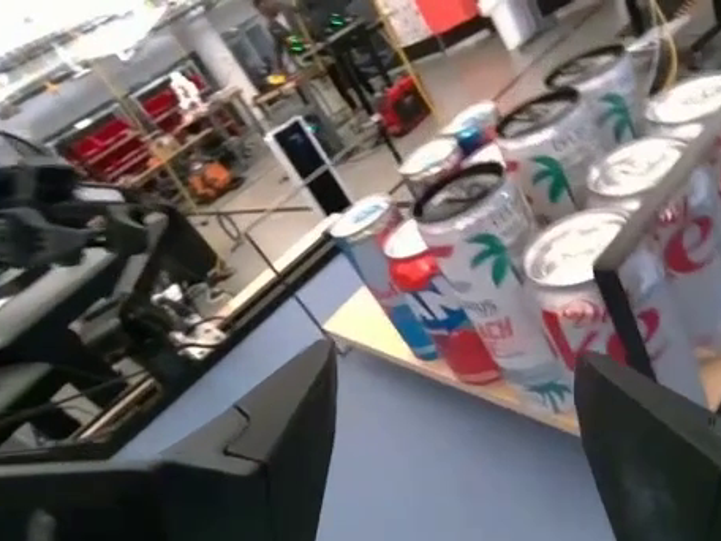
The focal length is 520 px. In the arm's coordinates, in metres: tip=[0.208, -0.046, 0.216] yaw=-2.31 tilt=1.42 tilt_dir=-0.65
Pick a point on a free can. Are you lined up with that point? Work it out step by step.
Free can: at (562, 253)
Where the gripper would land if lowered vertically: below the picture
Error right in the picture ~ 0.033 m
Error up in the picture ~ 0.130 m
Picture right, in the arm's axes = (cos(yaw), sin(yaw)) = (cos(-2.31), sin(-2.31)) = (-0.674, -0.739)
Picture up, in the arm's axes = (-sin(yaw), cos(yaw)) = (0.739, -0.674)
Move = error right * picture right + error up * picture up = 0.033 * (-0.674, -0.739) + 0.130 * (0.739, -0.674) = (0.074, -0.112) m
Goal = tip + move = (0.208, -0.046) + (0.074, -0.112) = (0.282, -0.158) m
Distance to move = sqrt(0.074**2 + (-0.112)**2) = 0.134 m
Lined up (within 0.02 m)? 0.134 >= 0.02, so no
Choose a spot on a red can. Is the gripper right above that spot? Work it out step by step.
Red can: at (418, 279)
Where the gripper would land if lowered vertically: below the picture
Error right in the picture ~ -0.050 m
Error up in the picture ~ 0.196 m
Picture right, in the arm's axes = (cos(yaw), sin(yaw)) = (cos(-2.31), sin(-2.31)) = (-0.674, -0.739)
Picture up, in the arm's axes = (-sin(yaw), cos(yaw)) = (0.739, -0.674)
Move = error right * picture right + error up * picture up = -0.050 * (-0.674, -0.739) + 0.196 * (0.739, -0.674) = (0.179, -0.095) m
Goal = tip + move = (0.208, -0.046) + (0.179, -0.095) = (0.387, -0.141) m
Distance to move = sqrt(0.179**2 + (-0.095)**2) = 0.203 m
Lined up (within 0.02 m)? 0.203 >= 0.02, so no
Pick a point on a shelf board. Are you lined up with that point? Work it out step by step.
Shelf board: at (358, 325)
Where the gripper would land if lowered vertically: below the picture
Error right in the picture ~ -0.177 m
Error up in the picture ~ 0.361 m
Picture right, in the arm's axes = (cos(yaw), sin(yaw)) = (cos(-2.31), sin(-2.31)) = (-0.674, -0.739)
Picture up, in the arm's axes = (-sin(yaw), cos(yaw)) = (0.739, -0.674)
Move = error right * picture right + error up * picture up = -0.177 * (-0.674, -0.739) + 0.361 * (0.739, -0.674) = (0.386, -0.113) m
Goal = tip + move = (0.208, -0.046) + (0.386, -0.113) = (0.594, -0.159) m
Distance to move = sqrt(0.386**2 + (-0.113)**2) = 0.402 m
Lined up (within 0.02 m)? 0.402 >= 0.02, so no
